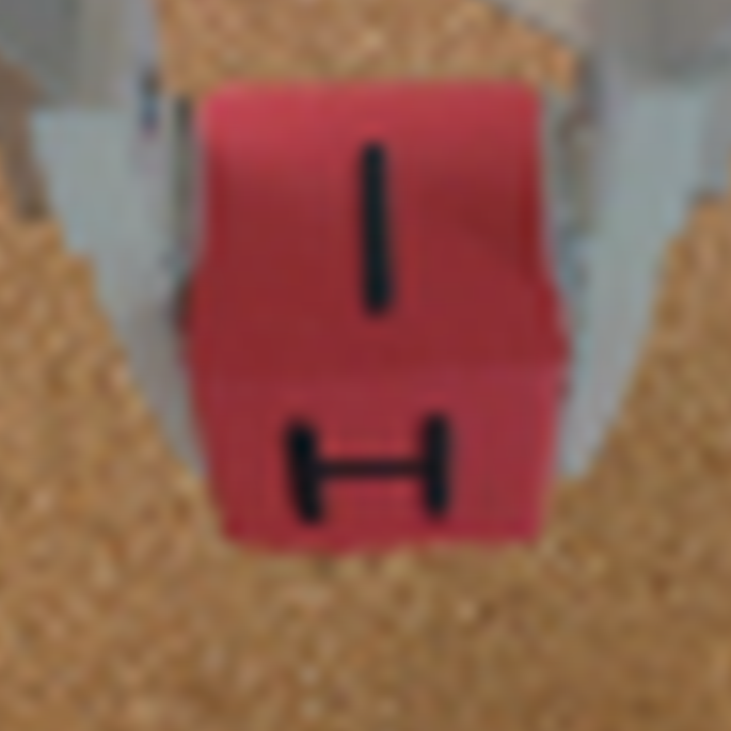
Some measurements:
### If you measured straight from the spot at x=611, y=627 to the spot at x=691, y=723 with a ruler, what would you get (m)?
0.026 m

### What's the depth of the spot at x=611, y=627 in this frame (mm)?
362 mm

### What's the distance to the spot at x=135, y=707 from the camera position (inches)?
13.6 in

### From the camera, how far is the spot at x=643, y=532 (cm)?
37.4 cm

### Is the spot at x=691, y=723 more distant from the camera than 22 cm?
yes

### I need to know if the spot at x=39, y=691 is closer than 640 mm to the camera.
yes

